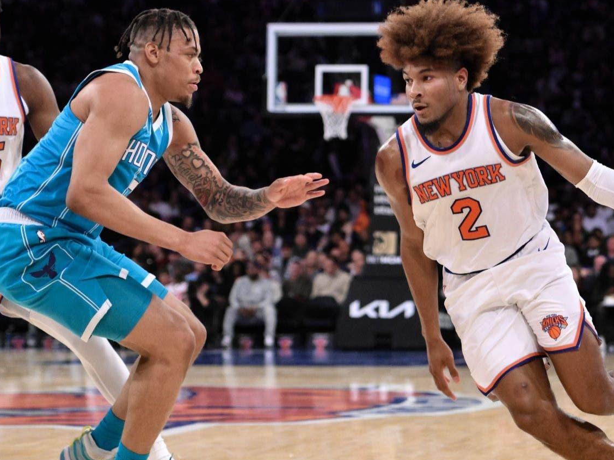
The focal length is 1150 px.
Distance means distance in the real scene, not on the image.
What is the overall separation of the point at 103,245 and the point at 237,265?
11788 millimetres

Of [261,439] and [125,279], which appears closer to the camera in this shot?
[125,279]

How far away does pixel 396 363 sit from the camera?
1311cm

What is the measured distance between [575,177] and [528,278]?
0.44m

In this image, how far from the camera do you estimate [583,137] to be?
22.2 metres

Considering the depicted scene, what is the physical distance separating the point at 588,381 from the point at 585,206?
1411cm

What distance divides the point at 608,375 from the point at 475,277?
643 millimetres

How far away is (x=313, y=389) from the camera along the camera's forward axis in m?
10.2

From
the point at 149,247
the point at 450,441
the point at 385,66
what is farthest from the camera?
the point at 149,247

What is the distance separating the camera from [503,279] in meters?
4.57

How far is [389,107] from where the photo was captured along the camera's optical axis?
47.1ft

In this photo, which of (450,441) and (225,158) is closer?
(450,441)

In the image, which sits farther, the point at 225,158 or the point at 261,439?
the point at 225,158

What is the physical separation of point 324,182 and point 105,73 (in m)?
0.94

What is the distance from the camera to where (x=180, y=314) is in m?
4.34

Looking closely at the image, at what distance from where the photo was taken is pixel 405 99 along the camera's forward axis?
1477 cm

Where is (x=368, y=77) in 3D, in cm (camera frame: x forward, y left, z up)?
(1457, -77, 193)

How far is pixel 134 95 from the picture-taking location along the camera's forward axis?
4.21 meters

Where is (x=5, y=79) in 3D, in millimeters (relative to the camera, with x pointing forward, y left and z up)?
(5386, 1400, 699)

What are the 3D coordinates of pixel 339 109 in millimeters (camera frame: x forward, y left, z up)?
(14295, -408, 1492)

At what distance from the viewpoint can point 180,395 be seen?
31.3 ft

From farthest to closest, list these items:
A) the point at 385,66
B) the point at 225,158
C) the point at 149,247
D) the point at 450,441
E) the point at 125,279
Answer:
the point at 225,158 → the point at 149,247 → the point at 385,66 → the point at 450,441 → the point at 125,279

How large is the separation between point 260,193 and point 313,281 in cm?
1141
